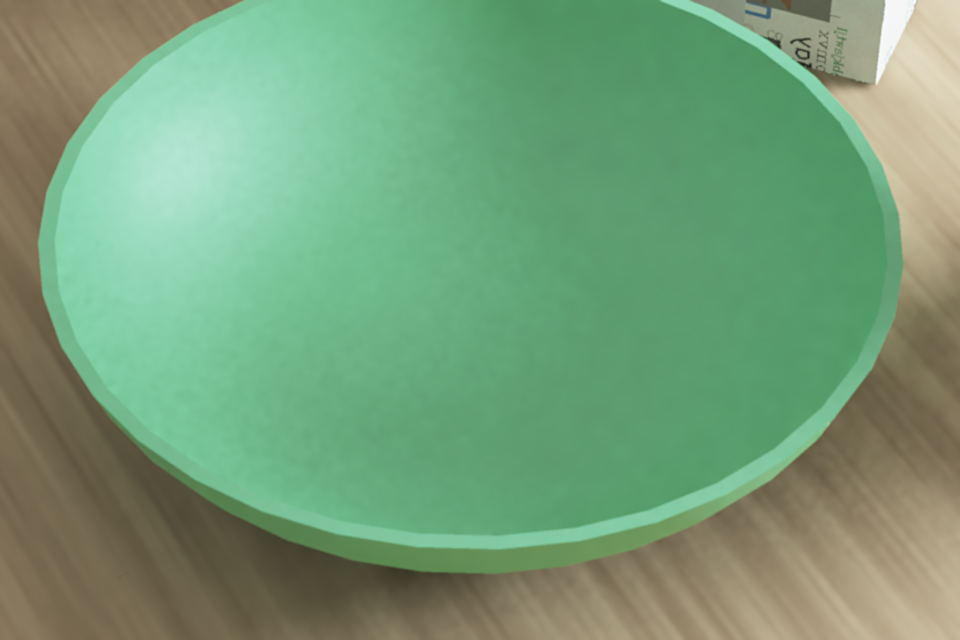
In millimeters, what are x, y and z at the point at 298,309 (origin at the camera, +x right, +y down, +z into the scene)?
(-35, -2, 700)

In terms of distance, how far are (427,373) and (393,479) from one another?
0.093 ft

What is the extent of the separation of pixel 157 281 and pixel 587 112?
0.317 feet

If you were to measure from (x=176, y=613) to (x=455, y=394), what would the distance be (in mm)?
72

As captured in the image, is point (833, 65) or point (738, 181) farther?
point (833, 65)

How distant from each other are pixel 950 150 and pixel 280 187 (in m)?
0.140

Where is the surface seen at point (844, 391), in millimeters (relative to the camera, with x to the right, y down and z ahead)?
(65, 13, 638)

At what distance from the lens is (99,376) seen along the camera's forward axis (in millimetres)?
639

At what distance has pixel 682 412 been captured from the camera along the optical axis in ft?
2.235

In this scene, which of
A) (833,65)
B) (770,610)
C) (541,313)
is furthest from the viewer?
(833,65)

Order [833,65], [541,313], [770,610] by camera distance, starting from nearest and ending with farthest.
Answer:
[770,610] < [541,313] < [833,65]

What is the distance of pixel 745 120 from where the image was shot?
70.9 centimetres

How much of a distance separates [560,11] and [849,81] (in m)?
0.071

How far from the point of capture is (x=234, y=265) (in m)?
0.703

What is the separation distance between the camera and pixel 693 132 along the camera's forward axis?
71.6cm

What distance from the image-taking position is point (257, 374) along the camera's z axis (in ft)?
2.254

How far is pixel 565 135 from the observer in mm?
725

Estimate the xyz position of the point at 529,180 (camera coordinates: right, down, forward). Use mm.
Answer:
(10, -28, 723)

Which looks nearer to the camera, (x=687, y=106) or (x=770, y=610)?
(x=770, y=610)

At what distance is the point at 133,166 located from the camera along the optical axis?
696 mm

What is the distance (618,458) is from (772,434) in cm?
3.2

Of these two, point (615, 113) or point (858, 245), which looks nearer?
point (858, 245)

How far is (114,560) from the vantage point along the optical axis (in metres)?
0.658
